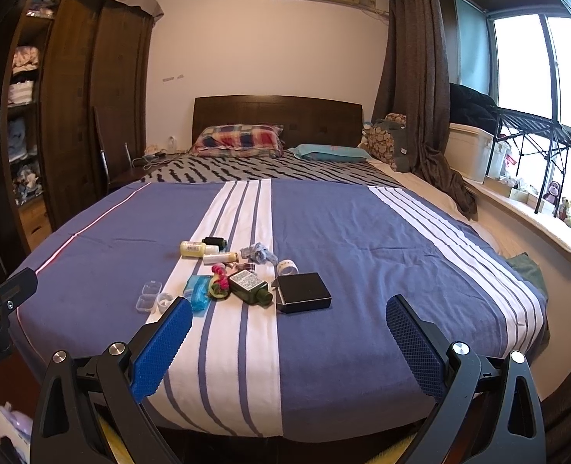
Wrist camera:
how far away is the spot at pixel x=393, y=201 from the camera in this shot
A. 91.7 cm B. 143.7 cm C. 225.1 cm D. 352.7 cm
A
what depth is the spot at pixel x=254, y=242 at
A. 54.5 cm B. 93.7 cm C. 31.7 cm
A
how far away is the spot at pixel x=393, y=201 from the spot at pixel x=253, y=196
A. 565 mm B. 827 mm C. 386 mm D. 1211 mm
A
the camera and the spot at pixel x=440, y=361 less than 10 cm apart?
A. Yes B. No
A
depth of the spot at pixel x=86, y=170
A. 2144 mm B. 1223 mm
B
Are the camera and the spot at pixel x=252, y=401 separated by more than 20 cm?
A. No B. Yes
B
